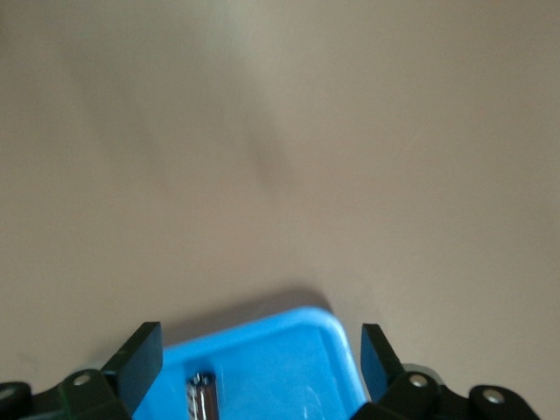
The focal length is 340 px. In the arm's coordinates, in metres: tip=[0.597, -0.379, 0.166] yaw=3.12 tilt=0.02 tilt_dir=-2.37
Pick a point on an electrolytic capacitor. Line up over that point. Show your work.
Electrolytic capacitor: at (201, 387)
Where the gripper would land: (270, 264)
Offset right in the picture: about -0.069 m
Offset up in the picture: about -0.119 m
Picture right, in the arm's axes = (cos(yaw), sin(yaw)) = (cos(3.12), sin(3.12)) = (-1.000, 0.022)
Picture up, in the arm's axes = (-sin(yaw), cos(yaw)) = (-0.022, -1.000)
Move = offset right * picture right + offset up * picture up = -0.069 * (-1.000, 0.022) + (-0.119) * (-0.022, -1.000) = (0.072, 0.117) m
Target = tip + move = (0.597, -0.379) + (0.072, 0.117) = (0.669, -0.262) m
Distance to move = sqrt(0.072^2 + 0.117^2) = 0.137 m
Lined up already (within 0.02 m)? 0.137 >= 0.02, so no
